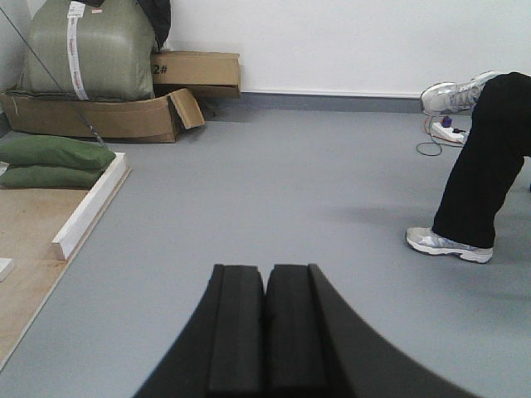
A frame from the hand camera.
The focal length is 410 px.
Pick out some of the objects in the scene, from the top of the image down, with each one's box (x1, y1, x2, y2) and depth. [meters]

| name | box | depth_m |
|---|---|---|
| large green bag | [17, 0, 157, 100] | 2.028 |
| brown cardboard box | [152, 51, 241, 98] | 2.315 |
| white sneaker | [421, 71, 501, 116] | 1.339 |
| brown cardboard box | [0, 89, 205, 143] | 2.164 |
| green pillow | [0, 135, 115, 170] | 1.743 |
| green pillow | [0, 165, 104, 188] | 1.776 |
| white sneaker | [406, 227, 493, 264] | 1.497 |

